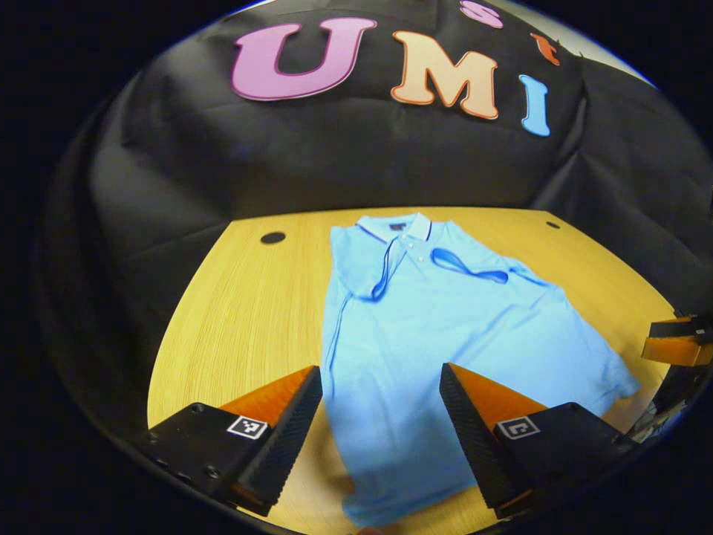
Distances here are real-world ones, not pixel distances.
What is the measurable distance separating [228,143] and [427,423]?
664 millimetres

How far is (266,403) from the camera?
9.2 centimetres

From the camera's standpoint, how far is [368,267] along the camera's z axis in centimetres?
36.5

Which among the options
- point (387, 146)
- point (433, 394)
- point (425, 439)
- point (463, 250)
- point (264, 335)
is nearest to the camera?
point (425, 439)

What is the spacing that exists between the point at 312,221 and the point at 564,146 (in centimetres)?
91.4

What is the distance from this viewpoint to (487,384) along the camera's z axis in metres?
0.10

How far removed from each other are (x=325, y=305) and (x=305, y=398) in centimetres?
18.9

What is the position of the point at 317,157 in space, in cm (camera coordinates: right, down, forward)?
(-9.8, -29.0, 49.5)

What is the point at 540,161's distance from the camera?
0.54m

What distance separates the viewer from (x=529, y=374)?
180 millimetres

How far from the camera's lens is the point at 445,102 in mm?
419

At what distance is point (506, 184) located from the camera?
58.6cm

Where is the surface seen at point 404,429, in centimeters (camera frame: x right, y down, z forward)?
(3.5, 15.6, 15.5)

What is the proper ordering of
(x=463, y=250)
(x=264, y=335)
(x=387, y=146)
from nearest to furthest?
1. (x=264, y=335)
2. (x=463, y=250)
3. (x=387, y=146)

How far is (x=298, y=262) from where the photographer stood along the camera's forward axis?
1.242ft

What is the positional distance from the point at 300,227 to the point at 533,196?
767 mm

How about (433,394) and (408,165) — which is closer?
(433,394)

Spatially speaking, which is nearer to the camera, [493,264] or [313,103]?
[493,264]

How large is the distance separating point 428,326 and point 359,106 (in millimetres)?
527

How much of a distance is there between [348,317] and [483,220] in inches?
18.89

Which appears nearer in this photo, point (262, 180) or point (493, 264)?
point (493, 264)

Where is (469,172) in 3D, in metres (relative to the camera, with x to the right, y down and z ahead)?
(0.302, -0.303, 0.551)

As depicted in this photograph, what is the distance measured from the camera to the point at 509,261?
348 millimetres
